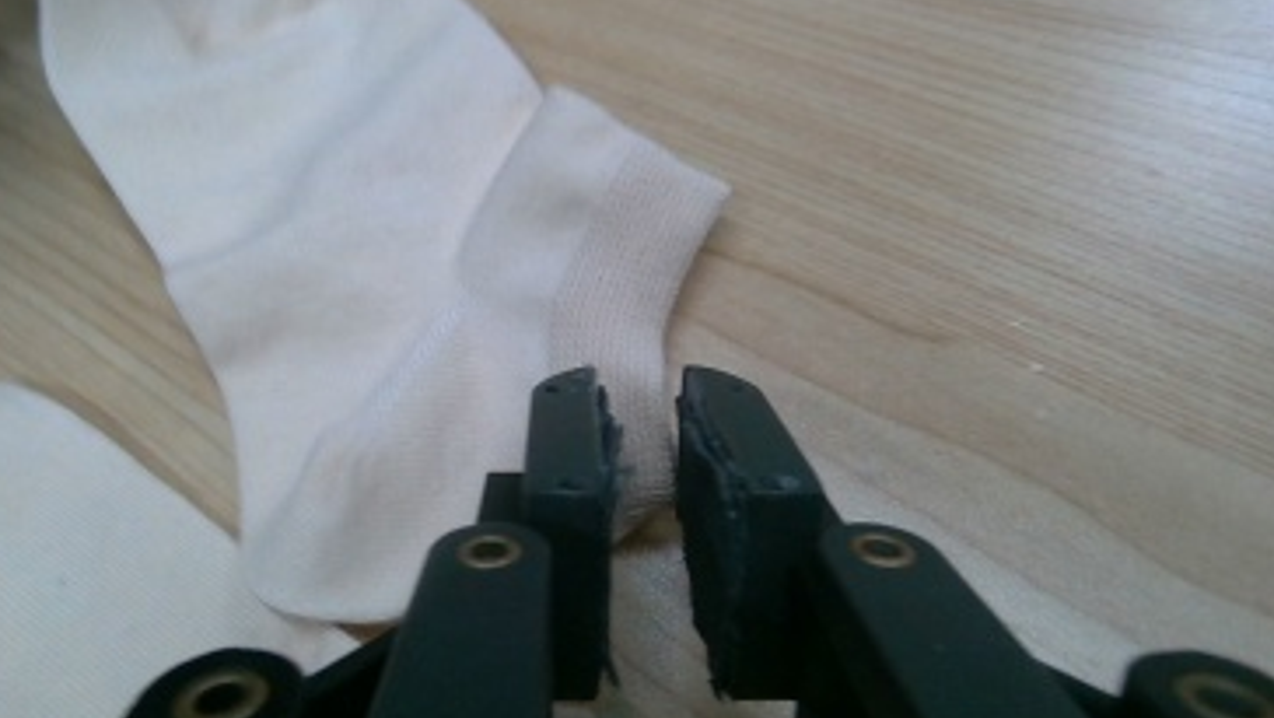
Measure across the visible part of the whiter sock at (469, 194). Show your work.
Actual span: about 8.5 cm
Edge pixels: (184, 309), (629, 130)
Span in pixels = sqrt((629 - 184)^2 + (309 - 130)^2) = 480 px
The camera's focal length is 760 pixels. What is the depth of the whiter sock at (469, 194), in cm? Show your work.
Distance = focal length * actual span / span in pixels = 760 * 8.5 / 480 = 13.5 cm
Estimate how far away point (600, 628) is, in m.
0.073
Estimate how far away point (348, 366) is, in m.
0.112
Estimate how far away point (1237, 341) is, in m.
0.113
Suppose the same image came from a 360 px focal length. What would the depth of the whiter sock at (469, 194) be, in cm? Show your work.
Distance = focal length * actual span / span in pixels = 360 * 8.5 / 480 = 6.4 cm
